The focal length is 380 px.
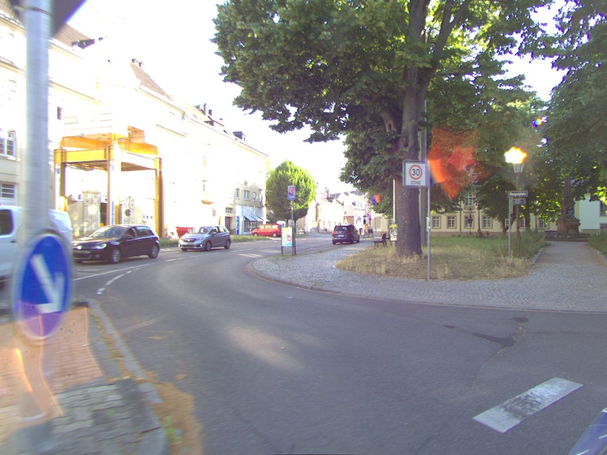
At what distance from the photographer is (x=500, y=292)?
8153 millimetres

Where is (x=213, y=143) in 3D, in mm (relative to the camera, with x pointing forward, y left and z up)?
(50522, 12002, 10769)

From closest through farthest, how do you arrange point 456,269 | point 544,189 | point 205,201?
point 456,269 < point 544,189 < point 205,201

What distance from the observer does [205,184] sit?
49.8 m

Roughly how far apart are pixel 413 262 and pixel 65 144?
26.2m

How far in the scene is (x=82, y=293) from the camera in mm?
7478

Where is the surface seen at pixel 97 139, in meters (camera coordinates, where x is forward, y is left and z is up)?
(27.64, 14.92, 6.15)

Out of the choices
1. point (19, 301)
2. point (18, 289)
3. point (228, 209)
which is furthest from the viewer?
point (228, 209)

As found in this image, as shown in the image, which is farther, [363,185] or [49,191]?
[49,191]

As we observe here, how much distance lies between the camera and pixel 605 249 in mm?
15712

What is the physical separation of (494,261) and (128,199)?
1357 inches

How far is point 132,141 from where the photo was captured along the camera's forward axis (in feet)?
94.0

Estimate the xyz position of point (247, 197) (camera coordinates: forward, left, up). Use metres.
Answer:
(63.47, 9.36, 4.80)

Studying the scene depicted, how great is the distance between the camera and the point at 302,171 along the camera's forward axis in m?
63.8

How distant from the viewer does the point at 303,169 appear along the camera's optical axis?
63.8 metres

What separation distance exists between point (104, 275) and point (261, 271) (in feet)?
14.2

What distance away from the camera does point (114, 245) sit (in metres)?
14.5

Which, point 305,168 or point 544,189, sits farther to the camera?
point 305,168

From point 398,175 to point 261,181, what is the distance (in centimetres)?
5838

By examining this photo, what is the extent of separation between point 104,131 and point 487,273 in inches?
998

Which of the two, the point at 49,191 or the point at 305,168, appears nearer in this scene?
the point at 49,191

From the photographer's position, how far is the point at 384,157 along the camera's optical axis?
12004 millimetres

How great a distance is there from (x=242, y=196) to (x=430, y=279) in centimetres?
5385
